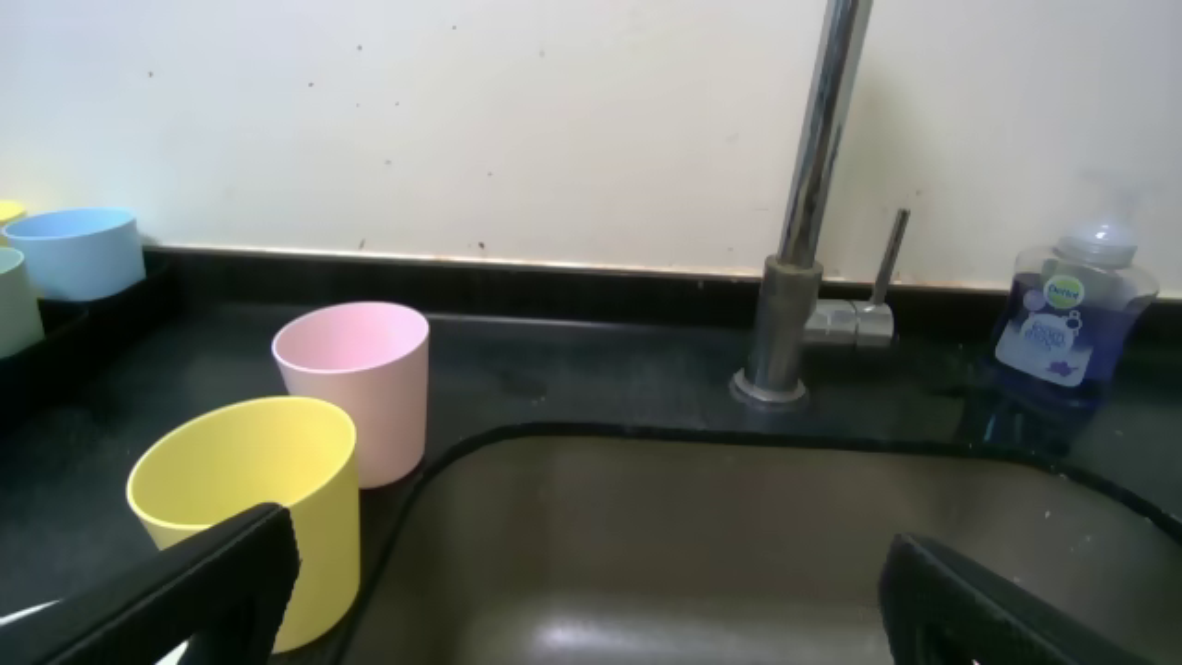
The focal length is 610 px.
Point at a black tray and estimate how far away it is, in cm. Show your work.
Pixel: (93, 329)
Edge pixels: (49, 301), (100, 367)
Apparent size = sqrt((100 - 49)**2 + (367 - 301)**2) = 83 px
Real size ~ 5.8 cm
Distance = focal length * real size / apparent size = 610 * 5.8 / 83 = 42.6 cm
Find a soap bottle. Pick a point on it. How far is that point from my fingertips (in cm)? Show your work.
Where the fingertips would meet: at (594, 519), depth ~ 9.8 cm
Soap bottle: at (1081, 294), depth ~ 38.5 cm
Forward = object depth - fingertip depth = 38.5 - 9.8 = 28.7 cm
Right of the fingertips ~ 31.5 cm
Down from the fingertips ~ -5.8 cm
Total distance = sqrt(forward**2 + right**2 + down**2) = sqrt(28.7**2 + 31.5**2 + (-5.8)**2) = 43.0 cm
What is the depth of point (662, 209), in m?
0.47
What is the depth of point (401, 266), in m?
0.48
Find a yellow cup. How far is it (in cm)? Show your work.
Pixel: (265, 451)
Edge pixels: (189, 423), (359, 577)
Apparent size = sqrt((359 - 189)**2 + (577 - 423)**2) = 229 px
Real size ~ 8.9 cm
Distance = focal length * real size / apparent size = 610 * 8.9 / 229 = 23.7 cm
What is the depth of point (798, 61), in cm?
41.8
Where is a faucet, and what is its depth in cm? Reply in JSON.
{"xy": [798, 322], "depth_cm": 37.5}
